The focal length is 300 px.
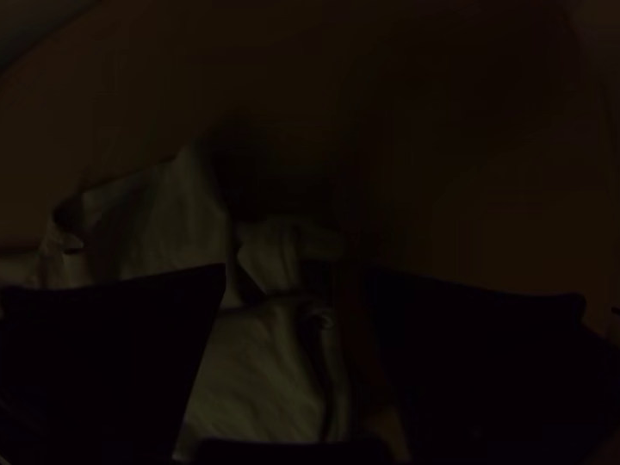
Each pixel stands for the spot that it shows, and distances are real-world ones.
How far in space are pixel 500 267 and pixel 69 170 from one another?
0.30m

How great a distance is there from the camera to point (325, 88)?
0.15m

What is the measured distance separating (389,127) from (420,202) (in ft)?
0.15

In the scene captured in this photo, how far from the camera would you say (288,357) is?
0.12 m

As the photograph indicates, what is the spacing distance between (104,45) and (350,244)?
8.71 inches

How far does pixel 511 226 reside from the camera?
164 millimetres

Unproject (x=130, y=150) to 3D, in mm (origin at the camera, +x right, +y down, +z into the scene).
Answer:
(-111, -49, 154)

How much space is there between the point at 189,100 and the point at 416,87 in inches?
5.33

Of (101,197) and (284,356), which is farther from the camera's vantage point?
(101,197)

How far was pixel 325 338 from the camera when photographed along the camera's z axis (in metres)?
0.12

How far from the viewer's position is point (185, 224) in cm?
14.6

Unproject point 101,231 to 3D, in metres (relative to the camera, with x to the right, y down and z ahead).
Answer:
(-0.131, 0.003, 0.154)

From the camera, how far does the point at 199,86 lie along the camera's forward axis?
0.15 metres

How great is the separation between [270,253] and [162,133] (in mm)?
101

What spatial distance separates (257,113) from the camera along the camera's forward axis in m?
0.15

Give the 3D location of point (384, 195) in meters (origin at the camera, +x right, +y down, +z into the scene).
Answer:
(0.041, -0.020, 0.160)

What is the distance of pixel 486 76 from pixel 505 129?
3.7 cm

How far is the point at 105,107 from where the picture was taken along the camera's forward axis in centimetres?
15.0

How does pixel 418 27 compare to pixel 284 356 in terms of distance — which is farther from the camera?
pixel 418 27

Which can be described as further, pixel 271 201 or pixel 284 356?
pixel 271 201

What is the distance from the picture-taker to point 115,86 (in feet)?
0.49
